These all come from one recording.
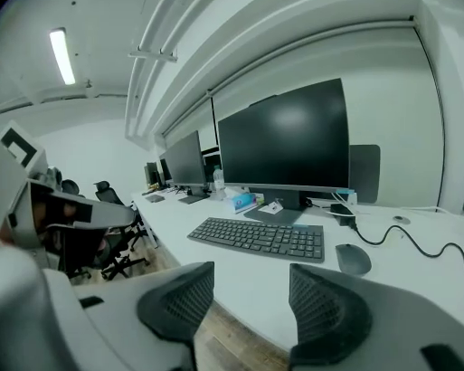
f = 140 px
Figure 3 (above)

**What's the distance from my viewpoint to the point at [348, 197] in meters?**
0.438 m, roughly.

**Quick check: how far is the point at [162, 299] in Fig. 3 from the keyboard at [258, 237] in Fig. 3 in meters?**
Looks like 0.339 m.

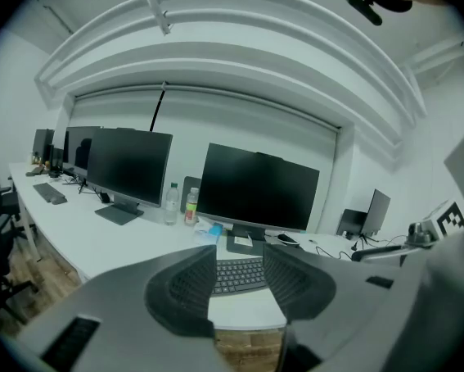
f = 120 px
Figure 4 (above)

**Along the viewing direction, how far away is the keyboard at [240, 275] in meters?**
0.340 m.

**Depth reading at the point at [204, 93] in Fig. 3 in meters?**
The depth is 1.377 m.

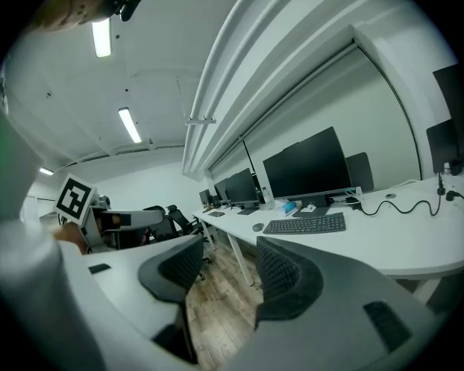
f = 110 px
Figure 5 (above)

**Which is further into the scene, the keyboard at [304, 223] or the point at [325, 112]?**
The point at [325, 112] is deeper.

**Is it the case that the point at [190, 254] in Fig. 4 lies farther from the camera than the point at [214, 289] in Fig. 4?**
no

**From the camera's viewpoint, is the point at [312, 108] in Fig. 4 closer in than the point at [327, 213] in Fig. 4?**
yes

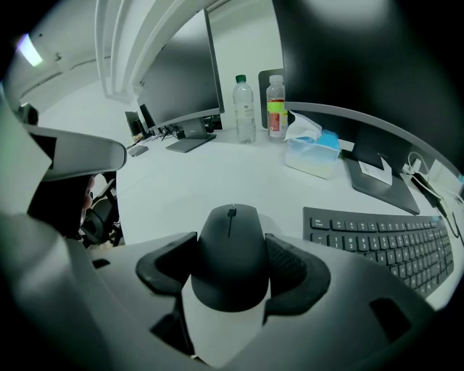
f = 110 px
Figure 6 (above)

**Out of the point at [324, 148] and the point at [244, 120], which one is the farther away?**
Probably the point at [244, 120].

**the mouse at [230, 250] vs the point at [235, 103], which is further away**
The point at [235, 103] lies farther out.

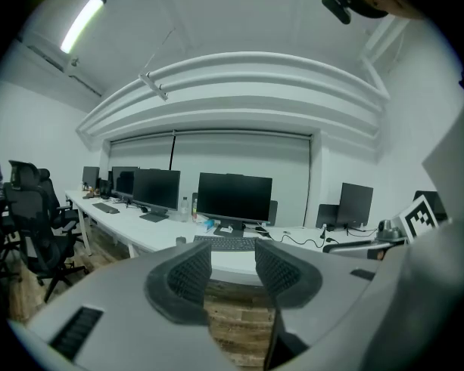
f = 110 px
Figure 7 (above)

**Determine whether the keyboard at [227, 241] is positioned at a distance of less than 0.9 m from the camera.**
yes

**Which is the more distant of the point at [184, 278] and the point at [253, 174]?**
I'd go with the point at [253, 174].

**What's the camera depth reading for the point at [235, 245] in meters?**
0.606 m or so.

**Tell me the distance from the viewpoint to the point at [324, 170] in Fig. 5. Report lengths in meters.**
0.488 m from the camera.

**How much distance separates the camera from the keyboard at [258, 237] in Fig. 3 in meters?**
Depth: 0.352 m.

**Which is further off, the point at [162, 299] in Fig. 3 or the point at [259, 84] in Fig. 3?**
It's the point at [259, 84] in Fig. 3.

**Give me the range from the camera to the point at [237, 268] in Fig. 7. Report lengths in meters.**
It's about 0.439 m away.

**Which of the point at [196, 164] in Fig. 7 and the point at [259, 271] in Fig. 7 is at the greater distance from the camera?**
The point at [196, 164] in Fig. 7.

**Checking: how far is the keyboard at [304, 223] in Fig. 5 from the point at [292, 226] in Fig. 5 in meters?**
Best guess: 0.067 m.

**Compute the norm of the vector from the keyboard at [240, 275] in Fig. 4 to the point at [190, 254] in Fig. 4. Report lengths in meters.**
roughly 0.358 m

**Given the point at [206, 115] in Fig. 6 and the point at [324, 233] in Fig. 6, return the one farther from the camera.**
That's the point at [206, 115] in Fig. 6.

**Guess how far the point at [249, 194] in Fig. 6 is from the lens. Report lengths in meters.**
It's roughly 0.180 m from the lens.

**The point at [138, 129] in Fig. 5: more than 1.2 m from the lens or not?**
yes

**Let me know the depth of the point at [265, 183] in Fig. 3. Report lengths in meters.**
Roughly 0.499 m.

